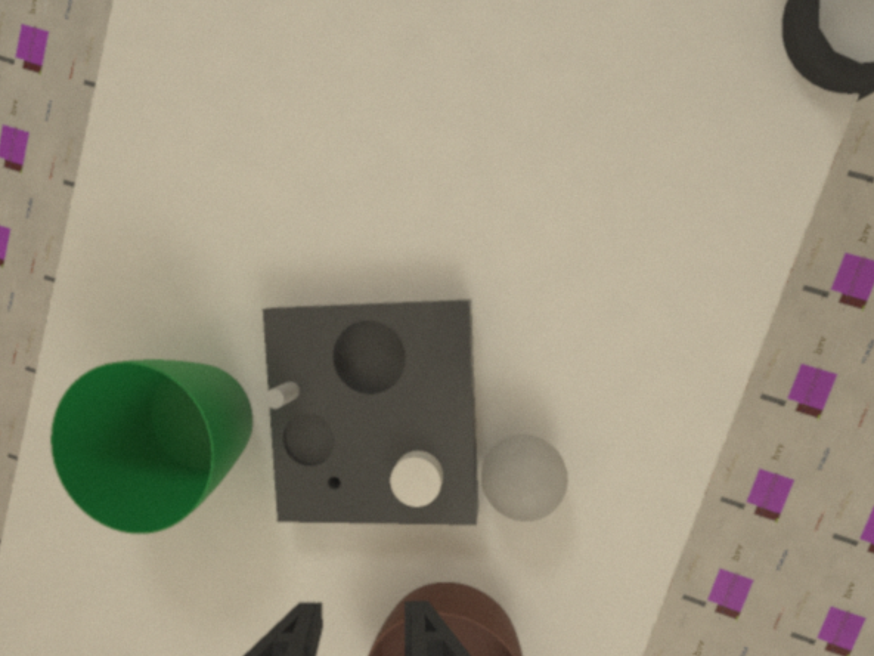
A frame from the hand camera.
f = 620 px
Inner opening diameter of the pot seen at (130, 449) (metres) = 0.11
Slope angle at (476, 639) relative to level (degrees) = 0
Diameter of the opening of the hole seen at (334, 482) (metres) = 0.01
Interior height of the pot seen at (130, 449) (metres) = 0.09
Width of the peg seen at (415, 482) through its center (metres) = 0.03
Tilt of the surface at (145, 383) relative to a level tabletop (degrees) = 79
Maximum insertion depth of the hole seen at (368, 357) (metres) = 0.02
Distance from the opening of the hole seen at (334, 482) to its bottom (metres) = 0.02
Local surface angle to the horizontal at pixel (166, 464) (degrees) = 77
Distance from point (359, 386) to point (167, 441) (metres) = 0.17
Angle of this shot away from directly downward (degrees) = 8
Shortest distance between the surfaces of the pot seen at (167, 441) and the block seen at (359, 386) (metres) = 0.02
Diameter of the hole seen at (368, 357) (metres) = 0.05
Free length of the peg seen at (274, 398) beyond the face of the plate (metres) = 0.03
